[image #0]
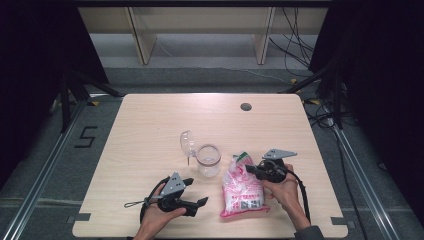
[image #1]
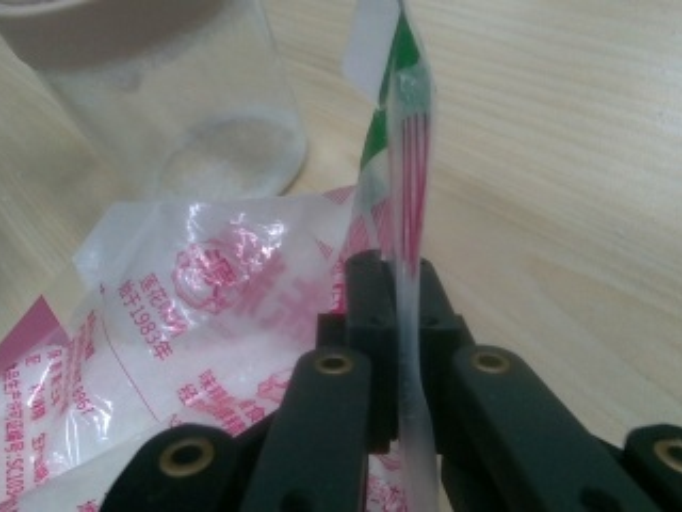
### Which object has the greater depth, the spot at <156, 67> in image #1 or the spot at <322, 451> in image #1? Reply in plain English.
Given the spot at <156, 67> in image #1 and the spot at <322, 451> in image #1, the farther one from the lens is the spot at <156, 67> in image #1.

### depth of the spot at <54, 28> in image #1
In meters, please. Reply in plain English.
Judging by eye, the spot at <54, 28> in image #1 is 0.118 meters from the camera.

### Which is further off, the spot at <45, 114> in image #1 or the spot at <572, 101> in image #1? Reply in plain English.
Seen from the camera, of the spot at <45, 114> in image #1 and the spot at <572, 101> in image #1 the further one is the spot at <45, 114> in image #1.

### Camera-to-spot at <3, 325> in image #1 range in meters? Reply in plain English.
Judging by eye, the spot at <3, 325> in image #1 is 0.181 meters from the camera.

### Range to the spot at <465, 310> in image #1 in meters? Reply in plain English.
The photo places the spot at <465, 310> in image #1 at a depth of 0.146 meters.

